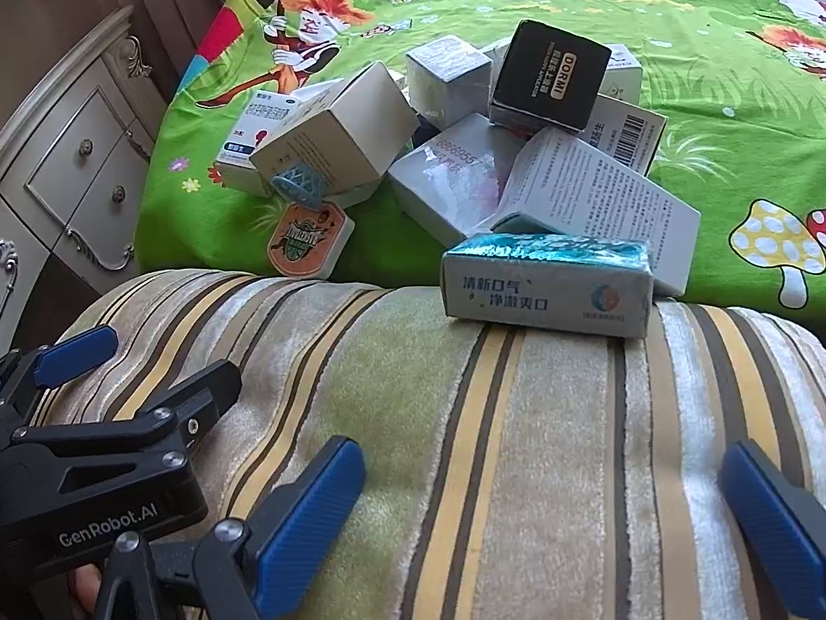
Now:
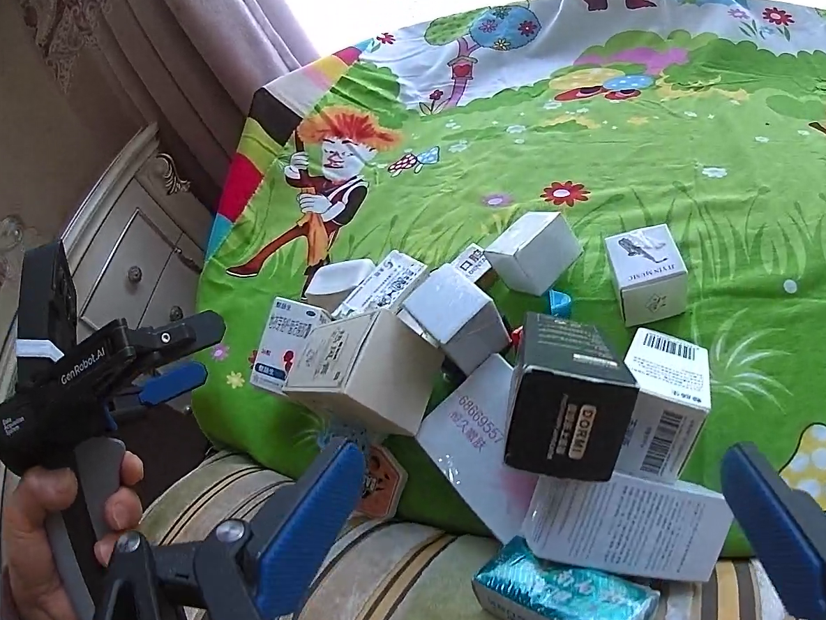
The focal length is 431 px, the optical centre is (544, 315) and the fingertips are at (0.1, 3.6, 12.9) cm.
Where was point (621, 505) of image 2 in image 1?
[597, 177]
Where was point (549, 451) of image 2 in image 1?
[534, 90]
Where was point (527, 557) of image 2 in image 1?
[505, 230]
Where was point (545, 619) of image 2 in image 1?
[536, 270]
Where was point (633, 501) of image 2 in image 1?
[608, 176]
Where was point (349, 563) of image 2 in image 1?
[290, 309]
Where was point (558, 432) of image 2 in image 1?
[543, 73]
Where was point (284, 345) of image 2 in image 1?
[259, 126]
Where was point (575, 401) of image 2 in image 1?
[559, 49]
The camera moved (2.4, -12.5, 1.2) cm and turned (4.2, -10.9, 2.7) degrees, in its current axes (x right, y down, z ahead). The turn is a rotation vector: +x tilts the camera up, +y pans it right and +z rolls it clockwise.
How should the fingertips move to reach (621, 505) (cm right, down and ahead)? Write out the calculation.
Same point in image 1: (597, 177)
Lens distortion: too large to triangulate
Depth by eye ≈ 15.3 cm
Right of the camera ≈ 3.0 cm
Down from the camera ≈ 7.4 cm
Offset = (right, down, depth) - fingertips = (3.0, 7.4, 15.3) - (0.1, 3.6, 12.9) = (2.9, 3.8, 2.4) cm
Would closing now pinch that exact spot? no
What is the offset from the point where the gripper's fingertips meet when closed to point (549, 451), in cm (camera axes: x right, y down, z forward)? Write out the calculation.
Same point in image 1: (534, 90)
Lens distortion: too large to triangulate
Depth by eye ≈ 14.0 cm
Right of the camera ≈ 0.2 cm
Down from the camera ≈ 4.6 cm
Offset = (right, down, depth) - fingertips = (0.2, 4.6, 14.0) - (0.1, 3.6, 12.9) = (0.1, 1.0, 1.1) cm
Would closing now pinch that exact spot? maybe
